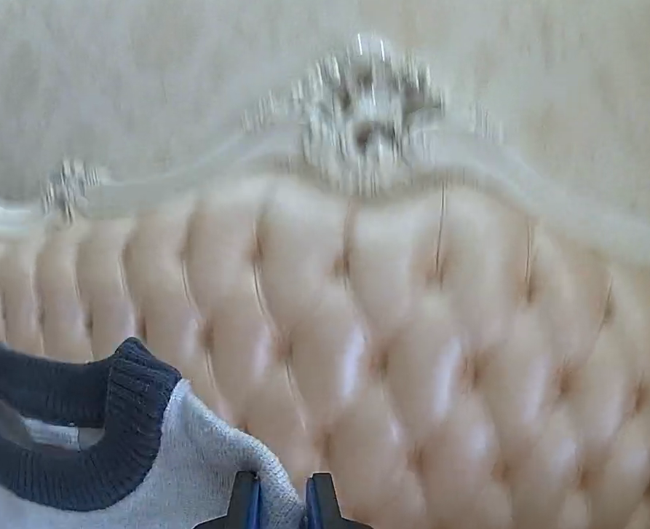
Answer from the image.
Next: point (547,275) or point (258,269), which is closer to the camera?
Point (547,275)
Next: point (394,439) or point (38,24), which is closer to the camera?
Point (394,439)
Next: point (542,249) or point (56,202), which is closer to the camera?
Point (542,249)
